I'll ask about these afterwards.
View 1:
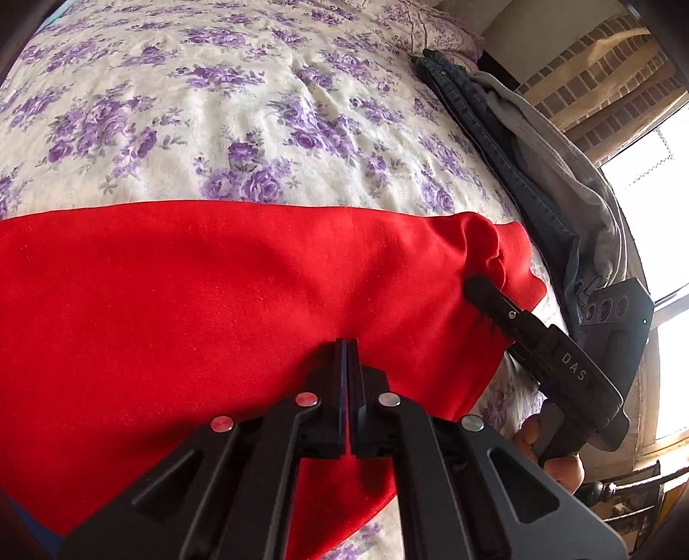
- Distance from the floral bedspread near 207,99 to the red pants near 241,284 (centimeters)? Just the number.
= 12.5
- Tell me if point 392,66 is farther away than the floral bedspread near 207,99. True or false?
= True.
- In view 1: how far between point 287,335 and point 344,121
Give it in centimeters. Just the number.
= 17.0
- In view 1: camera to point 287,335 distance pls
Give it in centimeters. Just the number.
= 10.2
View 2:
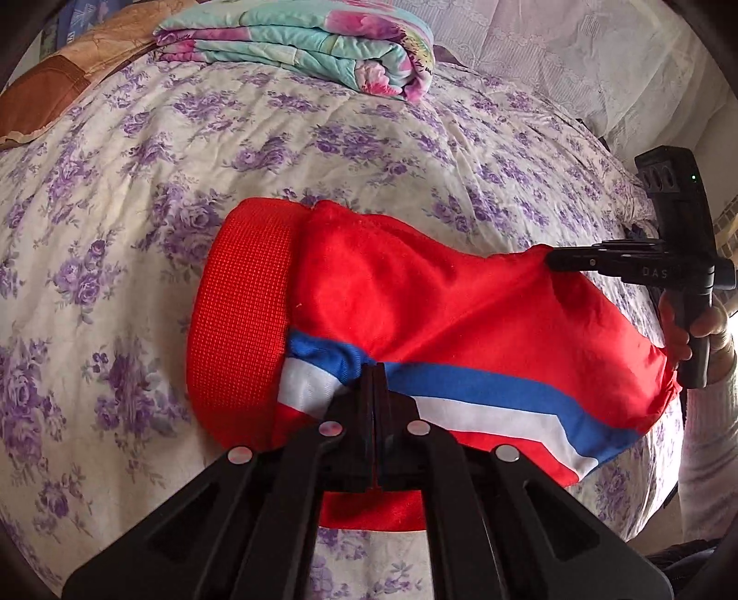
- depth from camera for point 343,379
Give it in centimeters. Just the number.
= 10.1
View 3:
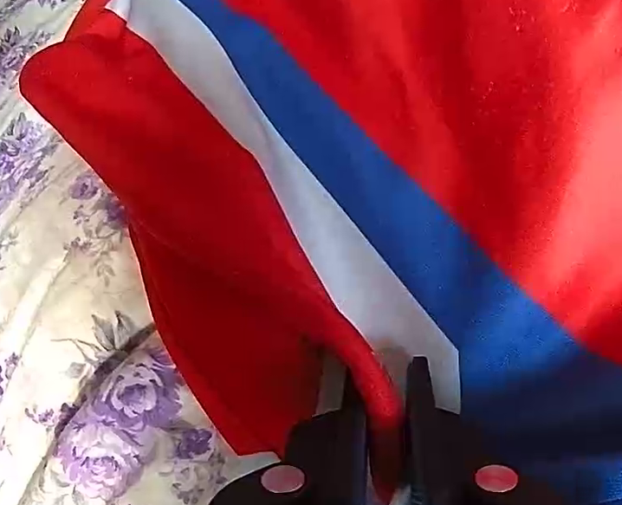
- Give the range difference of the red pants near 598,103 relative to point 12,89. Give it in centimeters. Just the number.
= -18.3
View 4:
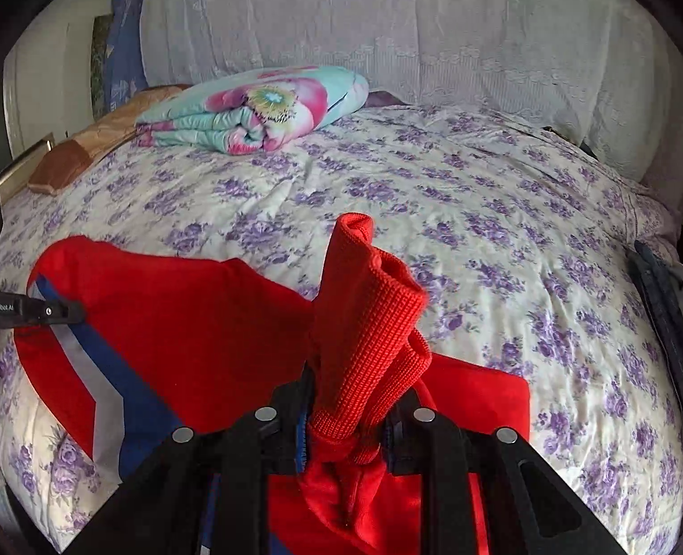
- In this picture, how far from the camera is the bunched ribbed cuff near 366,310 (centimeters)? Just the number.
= 6.8
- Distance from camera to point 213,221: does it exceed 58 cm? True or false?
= False.
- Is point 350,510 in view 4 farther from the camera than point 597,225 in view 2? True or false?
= False.
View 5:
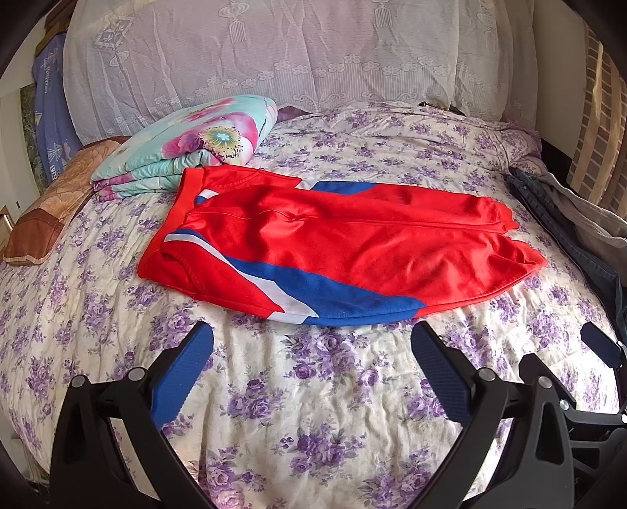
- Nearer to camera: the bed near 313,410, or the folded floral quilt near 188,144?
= bed
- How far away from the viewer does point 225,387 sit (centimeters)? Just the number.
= 19.0
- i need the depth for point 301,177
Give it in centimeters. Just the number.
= 46.9
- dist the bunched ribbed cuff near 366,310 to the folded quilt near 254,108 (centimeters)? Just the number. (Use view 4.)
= 42.2
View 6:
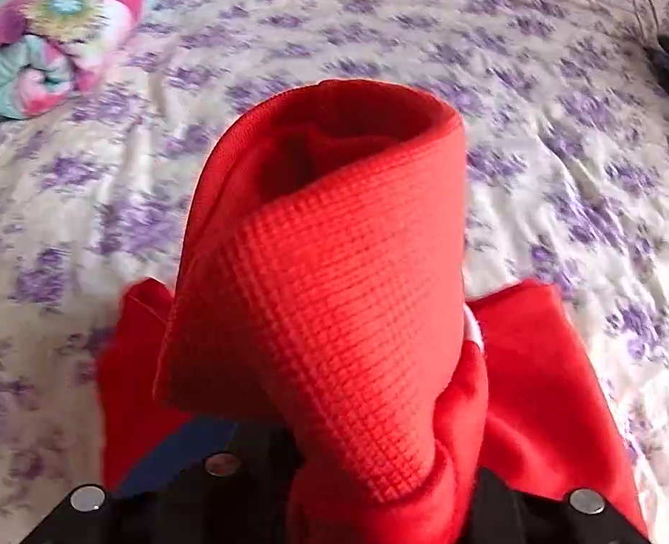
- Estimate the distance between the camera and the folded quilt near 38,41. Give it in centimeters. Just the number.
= 30.2
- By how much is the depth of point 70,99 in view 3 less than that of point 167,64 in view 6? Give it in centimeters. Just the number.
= 26.2
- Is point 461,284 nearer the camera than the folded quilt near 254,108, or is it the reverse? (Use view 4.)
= point 461,284
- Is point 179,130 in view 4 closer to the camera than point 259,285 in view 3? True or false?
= False.
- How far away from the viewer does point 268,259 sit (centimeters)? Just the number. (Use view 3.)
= 12.4
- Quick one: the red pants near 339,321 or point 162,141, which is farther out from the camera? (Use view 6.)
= point 162,141
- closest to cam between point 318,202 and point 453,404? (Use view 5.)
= point 453,404
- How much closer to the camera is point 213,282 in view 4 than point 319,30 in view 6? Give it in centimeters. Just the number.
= 26.0
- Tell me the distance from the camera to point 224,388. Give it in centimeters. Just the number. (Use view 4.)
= 15.0
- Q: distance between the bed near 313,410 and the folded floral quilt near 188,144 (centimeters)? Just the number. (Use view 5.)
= 46.8
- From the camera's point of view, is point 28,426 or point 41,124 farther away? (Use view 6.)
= point 41,124
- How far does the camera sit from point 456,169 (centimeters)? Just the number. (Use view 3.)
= 12.4
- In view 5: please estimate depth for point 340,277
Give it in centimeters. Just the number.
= 28.8
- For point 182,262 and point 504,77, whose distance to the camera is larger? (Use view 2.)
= point 504,77
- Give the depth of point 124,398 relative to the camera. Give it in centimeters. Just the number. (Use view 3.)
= 14.2
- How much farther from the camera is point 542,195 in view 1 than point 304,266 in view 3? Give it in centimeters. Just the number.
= 15.4
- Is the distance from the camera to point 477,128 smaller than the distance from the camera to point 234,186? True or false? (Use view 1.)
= False.
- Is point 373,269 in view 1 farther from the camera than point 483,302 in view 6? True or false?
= False.
